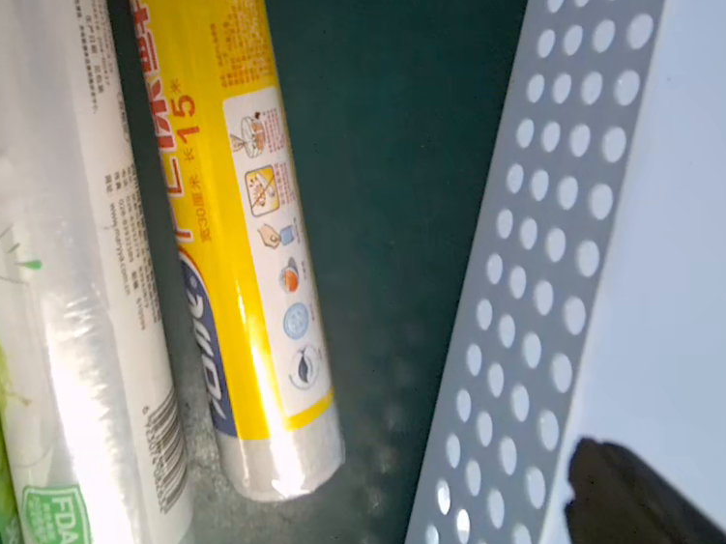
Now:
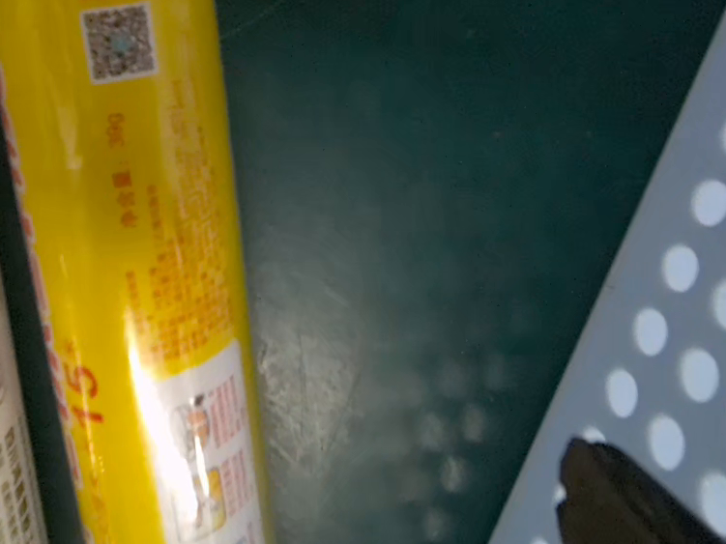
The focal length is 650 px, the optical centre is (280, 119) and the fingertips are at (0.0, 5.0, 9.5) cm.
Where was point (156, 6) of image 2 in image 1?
out of view
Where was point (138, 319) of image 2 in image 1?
[219, 55]
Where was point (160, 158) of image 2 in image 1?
out of view
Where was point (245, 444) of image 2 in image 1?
[286, 160]
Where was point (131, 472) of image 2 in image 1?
[220, 163]
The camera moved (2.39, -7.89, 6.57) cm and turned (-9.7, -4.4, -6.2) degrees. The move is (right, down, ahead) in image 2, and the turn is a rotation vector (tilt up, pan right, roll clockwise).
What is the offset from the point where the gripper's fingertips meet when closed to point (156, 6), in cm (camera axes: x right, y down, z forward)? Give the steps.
In image 1: out of view, so can't triangulate
Estimated depth ≈ 10.2 cm
Right of the camera = (x - centre x) × depth / focal length = (156 - 280) × 10.2 / 650 = -1.9 cm
Down from the camera = (y - centre y) × depth / focal length = (6 - 119) × 10.2 / 650 = -1.8 cm
From the fingertips = (right, down, depth) - fingertips = (-1.9, -1.8, 10.2) - (0.0, 5.0, 9.5) = (-1.9, -6.8, 0.7) cm
Would the fingertips close on that exact spot? no
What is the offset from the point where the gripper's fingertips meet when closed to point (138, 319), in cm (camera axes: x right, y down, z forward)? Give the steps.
In image 1: (219, 55)
Lens distortion: small
With the camera's turn undone = (219, 55) rotated by (9.7, 4.4, 6.2) degrees = (281, -62)
Parallax in y = -62 - 319 = -381 px
Pixels from centre = -62 - 119 = -181 px
Depth = (focal length × move down - pixels from centre × move ahead) / parallax = (650 × (-7.89) - (-181) × 6.57) / (-381) = (-5128.5 - (-1189.17)) / (-381) = -3939.33 / (-381) = 10.3 cm
Right of the camera ≈ -2.3 cm
Down from the camera ≈ 3.0 cm
From the fingertips = (right, down, depth) - fingertips = (-2.3, 3.0, 10.3) - (0.0, 5.0, 9.5) = (-2.3, -2.0, 0.8) cm
Would the fingertips close on that exact spot? no
